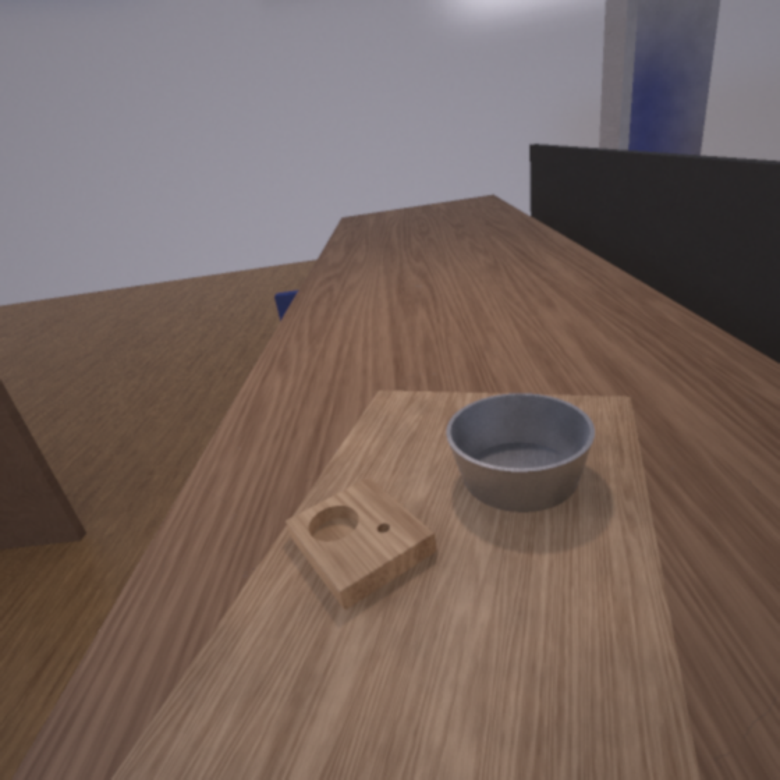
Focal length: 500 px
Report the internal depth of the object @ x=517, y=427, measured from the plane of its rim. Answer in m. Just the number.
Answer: 0.039
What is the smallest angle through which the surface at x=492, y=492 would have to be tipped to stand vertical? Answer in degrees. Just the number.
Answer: 13
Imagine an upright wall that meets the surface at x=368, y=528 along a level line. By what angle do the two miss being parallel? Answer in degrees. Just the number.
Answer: 90
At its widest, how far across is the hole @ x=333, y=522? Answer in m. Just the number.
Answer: 0.034
